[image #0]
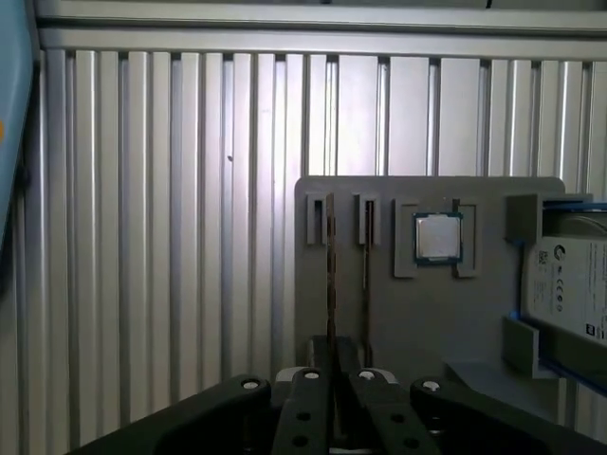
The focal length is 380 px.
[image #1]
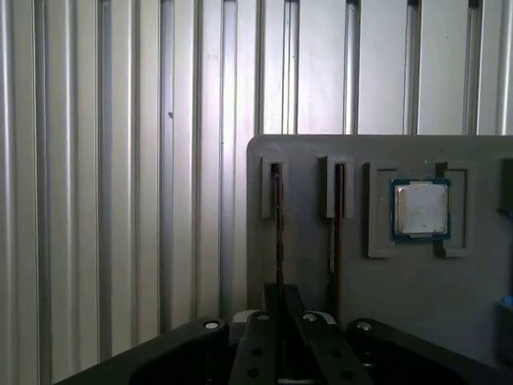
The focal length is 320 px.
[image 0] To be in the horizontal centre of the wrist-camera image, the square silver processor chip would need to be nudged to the left.
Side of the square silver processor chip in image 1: right.
